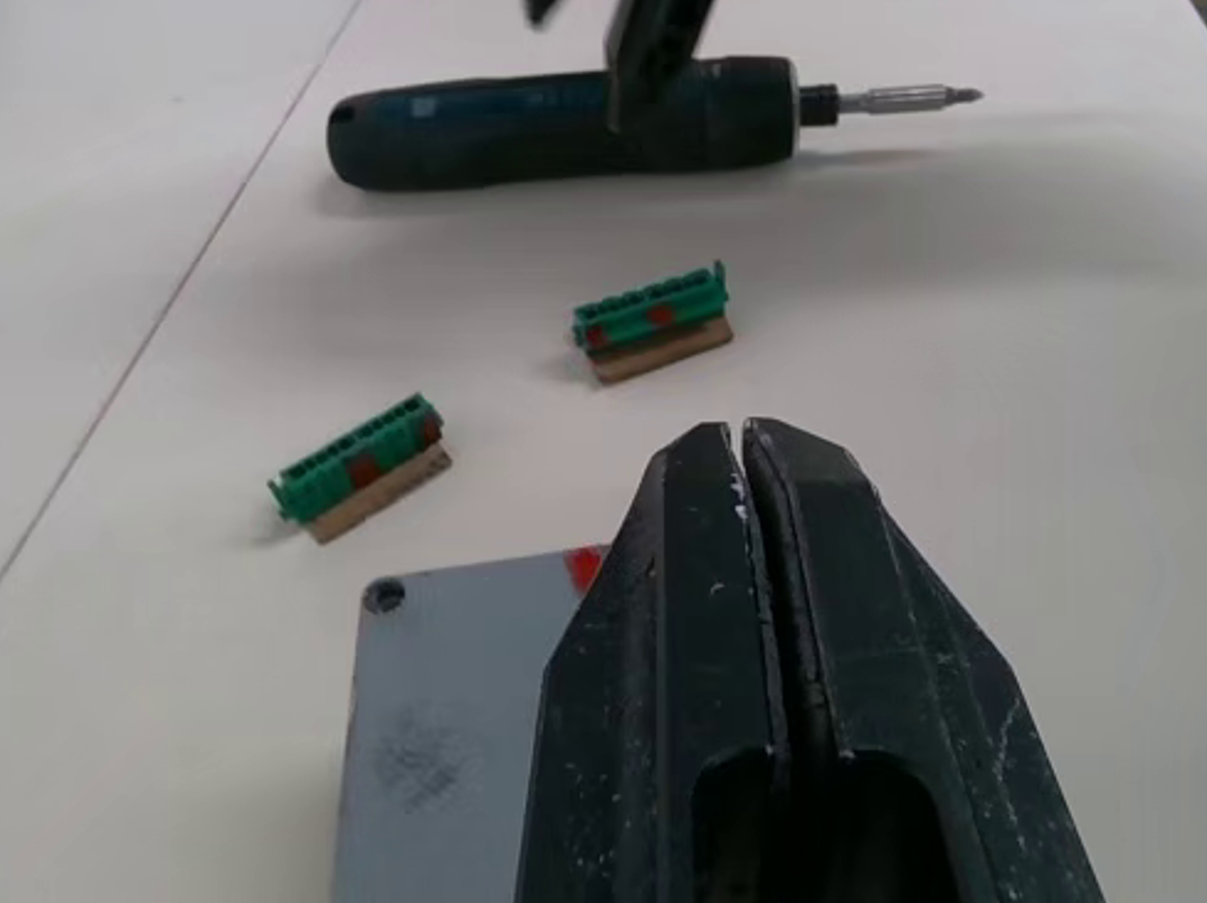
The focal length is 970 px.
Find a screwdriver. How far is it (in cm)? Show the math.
Location: (457, 134)
Opposite edges: (328, 148), (978, 92)
Span in pixels = √((978 − 328)² + (148 − 92)²) = 652 px
True span ≈ 24.7 cm
Depth = focal length × true span / span in pixels = 970 × 24.7 / 652 = 36.7 cm
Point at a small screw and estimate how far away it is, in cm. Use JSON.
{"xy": [386, 590], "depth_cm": 18.1}
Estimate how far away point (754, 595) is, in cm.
6.6
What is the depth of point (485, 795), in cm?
15.3
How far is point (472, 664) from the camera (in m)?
0.17
